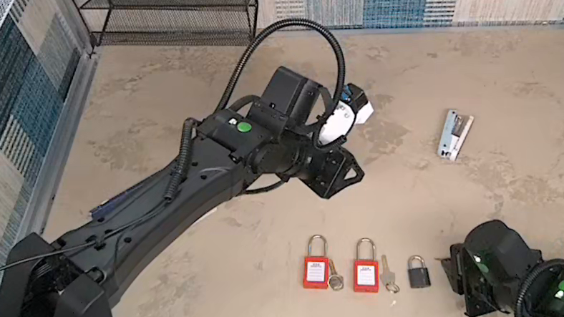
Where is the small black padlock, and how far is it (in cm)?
(419, 276), 88.2 cm
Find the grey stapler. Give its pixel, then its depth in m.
(457, 126), 1.047 m
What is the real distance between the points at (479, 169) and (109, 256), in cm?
73.2
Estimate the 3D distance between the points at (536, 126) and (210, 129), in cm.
72.1
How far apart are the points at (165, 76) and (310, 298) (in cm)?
56.7
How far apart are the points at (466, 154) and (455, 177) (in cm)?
5.6
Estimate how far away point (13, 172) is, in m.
0.97
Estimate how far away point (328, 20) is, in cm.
126.4
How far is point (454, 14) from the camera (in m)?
1.26
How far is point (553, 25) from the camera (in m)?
1.28
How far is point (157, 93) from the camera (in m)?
1.15
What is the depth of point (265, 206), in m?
0.96
